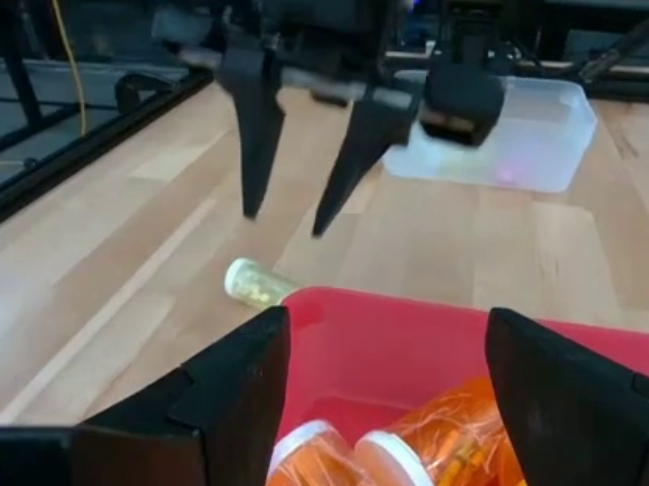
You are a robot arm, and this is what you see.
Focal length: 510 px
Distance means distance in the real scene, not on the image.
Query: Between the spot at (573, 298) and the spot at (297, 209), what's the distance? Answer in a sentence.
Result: Going straight from the spot at (573, 298) to the spot at (297, 209) covers 22.4cm.
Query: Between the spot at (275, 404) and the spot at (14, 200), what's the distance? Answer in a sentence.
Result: Going straight from the spot at (275, 404) to the spot at (14, 200) covers 42.8cm.
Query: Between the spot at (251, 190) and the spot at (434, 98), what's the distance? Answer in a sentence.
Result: Going straight from the spot at (251, 190) to the spot at (434, 98) covers 10.6cm.
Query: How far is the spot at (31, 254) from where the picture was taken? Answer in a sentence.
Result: The distance between the lens and the spot at (31, 254) is 38.2cm.
